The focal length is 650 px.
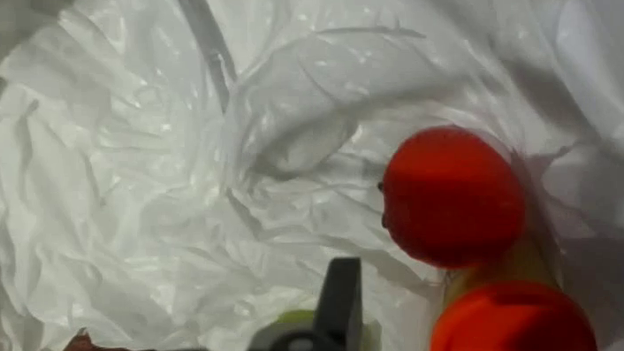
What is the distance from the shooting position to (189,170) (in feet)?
0.761

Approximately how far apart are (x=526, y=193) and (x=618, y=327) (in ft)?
0.173

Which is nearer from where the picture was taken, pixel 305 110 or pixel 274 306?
pixel 305 110

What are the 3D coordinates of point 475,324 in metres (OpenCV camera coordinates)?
(0.048, 0.044, 0.187)

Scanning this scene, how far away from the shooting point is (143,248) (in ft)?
0.825

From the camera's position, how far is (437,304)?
241 mm

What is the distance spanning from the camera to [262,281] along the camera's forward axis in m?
0.251

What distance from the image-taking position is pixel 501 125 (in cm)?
19.5

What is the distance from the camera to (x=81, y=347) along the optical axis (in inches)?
10.44

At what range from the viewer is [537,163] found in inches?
7.44

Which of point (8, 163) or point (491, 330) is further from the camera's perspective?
point (8, 163)

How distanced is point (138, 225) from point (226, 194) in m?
0.037

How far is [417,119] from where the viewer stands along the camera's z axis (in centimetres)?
20.8

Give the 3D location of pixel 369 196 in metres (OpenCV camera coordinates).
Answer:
(0.020, 0.007, 0.227)

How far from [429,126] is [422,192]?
27mm

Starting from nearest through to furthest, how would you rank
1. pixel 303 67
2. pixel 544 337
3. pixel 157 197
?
1. pixel 544 337
2. pixel 303 67
3. pixel 157 197

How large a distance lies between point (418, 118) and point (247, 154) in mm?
59

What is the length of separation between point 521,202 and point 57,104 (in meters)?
0.154

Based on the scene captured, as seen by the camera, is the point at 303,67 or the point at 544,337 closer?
the point at 544,337

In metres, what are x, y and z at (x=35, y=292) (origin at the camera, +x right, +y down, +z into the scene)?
(-0.103, 0.045, 0.265)

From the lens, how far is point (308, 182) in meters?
0.227

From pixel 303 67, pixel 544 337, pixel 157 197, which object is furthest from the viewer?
pixel 157 197

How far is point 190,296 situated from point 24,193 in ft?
0.224
